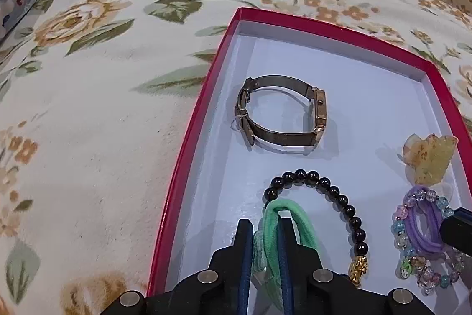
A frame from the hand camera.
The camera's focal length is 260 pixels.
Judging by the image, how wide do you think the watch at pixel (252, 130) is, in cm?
Probably around 5.8 cm.

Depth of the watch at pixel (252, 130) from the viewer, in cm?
That's 15.9 cm.

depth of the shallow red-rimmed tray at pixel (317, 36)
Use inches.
I'd say 8.7 in.

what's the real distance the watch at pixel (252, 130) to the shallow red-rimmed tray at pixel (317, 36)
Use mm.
It comes to 131 mm.

